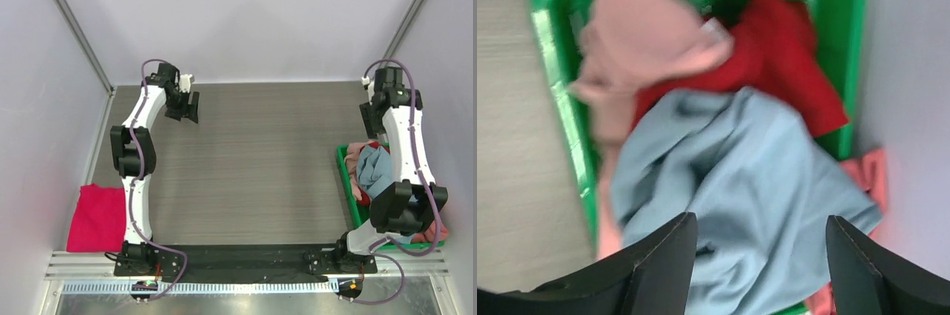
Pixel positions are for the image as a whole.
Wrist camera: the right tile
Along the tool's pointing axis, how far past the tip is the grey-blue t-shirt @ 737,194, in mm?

85 millimeters.

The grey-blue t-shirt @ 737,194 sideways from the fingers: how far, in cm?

1.9 centimeters left.

